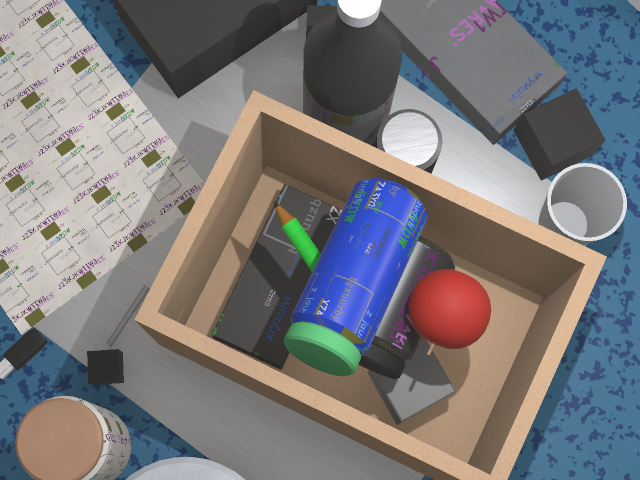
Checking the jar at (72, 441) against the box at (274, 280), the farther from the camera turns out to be the box.
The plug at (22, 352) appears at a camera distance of 1085 mm.
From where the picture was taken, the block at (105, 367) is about 1068 mm away.
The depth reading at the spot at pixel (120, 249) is 1115 mm.
